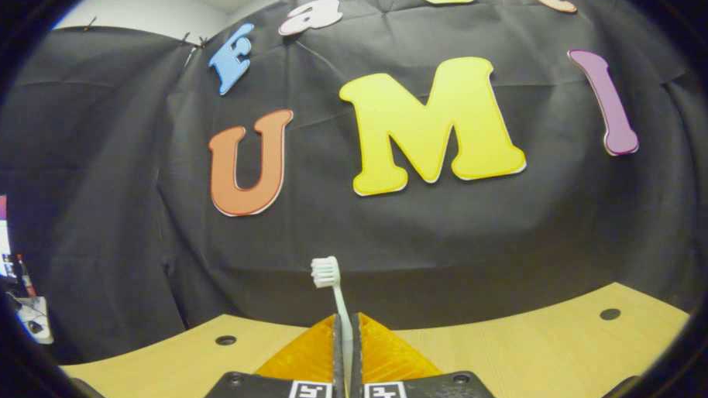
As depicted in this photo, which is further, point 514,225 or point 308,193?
point 308,193

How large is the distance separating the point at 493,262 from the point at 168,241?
0.96 meters

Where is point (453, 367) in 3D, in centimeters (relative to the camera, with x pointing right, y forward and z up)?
(16.7, 29.6, -31.7)

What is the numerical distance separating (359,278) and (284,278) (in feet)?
0.57

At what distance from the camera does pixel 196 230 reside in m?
0.65

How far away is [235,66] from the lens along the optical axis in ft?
2.41

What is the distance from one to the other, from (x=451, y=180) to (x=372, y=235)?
20.0cm

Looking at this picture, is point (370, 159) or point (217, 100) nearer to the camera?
point (370, 159)

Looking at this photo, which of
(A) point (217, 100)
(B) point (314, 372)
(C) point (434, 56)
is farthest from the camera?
(A) point (217, 100)

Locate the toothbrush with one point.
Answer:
(326, 272)

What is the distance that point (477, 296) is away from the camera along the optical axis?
0.42 m

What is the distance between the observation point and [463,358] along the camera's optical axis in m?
0.31

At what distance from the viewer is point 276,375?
0.07 meters

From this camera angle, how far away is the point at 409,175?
0.48 meters

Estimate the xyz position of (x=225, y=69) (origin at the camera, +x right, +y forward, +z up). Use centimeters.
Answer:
(-50.4, 75.5, 58.7)

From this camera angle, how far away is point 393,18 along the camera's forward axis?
1.760 ft

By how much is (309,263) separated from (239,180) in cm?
32.4

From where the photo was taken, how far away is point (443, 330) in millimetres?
432
